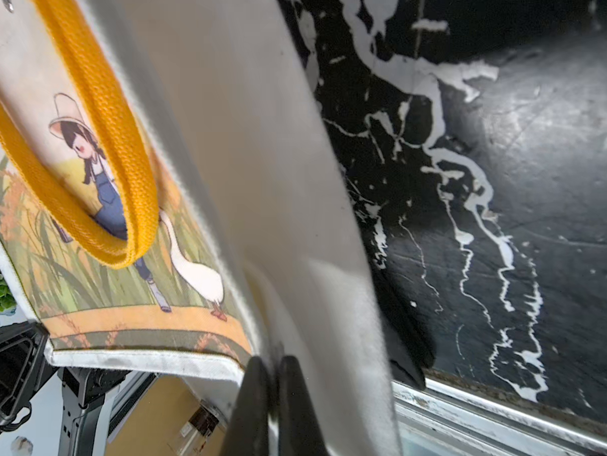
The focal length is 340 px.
State the distance between the gripper fingertips and the yellow handle at x=63, y=202. (in meters) Round it. Format: JSON
=> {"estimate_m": 0.16}
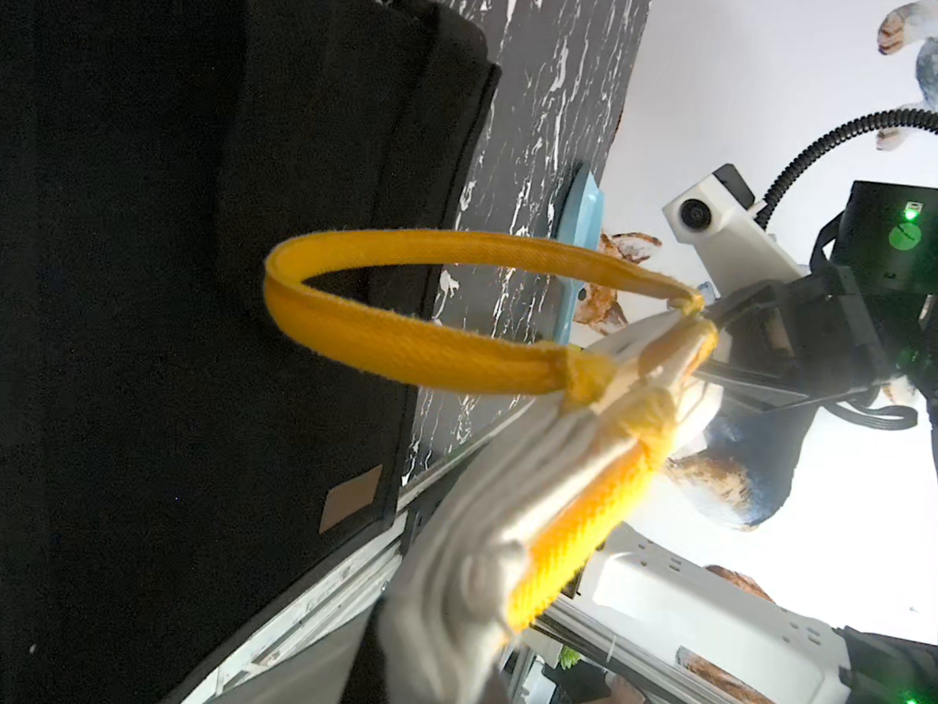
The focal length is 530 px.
State the distance between the gripper fingertips and the black cloth at x=206, y=107. (in meters) Round it. Format: JSON
=> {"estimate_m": 0.15}
